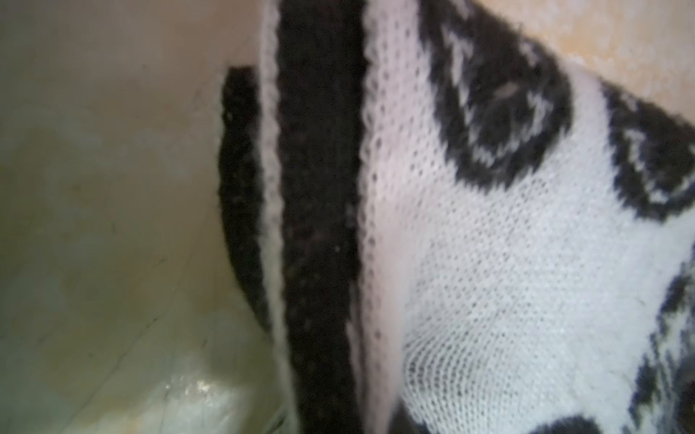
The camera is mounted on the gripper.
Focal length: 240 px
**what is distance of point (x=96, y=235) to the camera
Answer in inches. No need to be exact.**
3

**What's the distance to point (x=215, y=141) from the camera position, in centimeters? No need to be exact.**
9

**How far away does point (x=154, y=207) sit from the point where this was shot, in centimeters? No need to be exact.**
8

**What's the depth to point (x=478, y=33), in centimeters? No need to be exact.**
6

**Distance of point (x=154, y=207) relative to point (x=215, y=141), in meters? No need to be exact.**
0.03

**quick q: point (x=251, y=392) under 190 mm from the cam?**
yes

